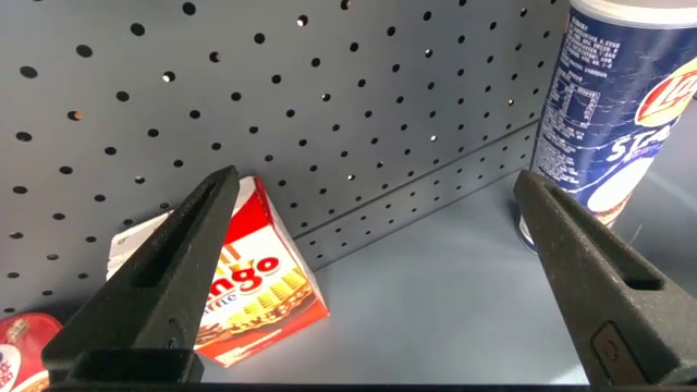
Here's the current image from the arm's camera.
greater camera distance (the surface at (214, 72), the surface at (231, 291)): the surface at (231, 291)
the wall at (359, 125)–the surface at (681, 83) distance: 6.5 inches
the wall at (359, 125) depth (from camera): 9.6 inches
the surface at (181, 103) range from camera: 7.3 inches
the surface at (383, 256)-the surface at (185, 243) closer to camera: the surface at (185, 243)
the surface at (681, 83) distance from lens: 6.5 inches
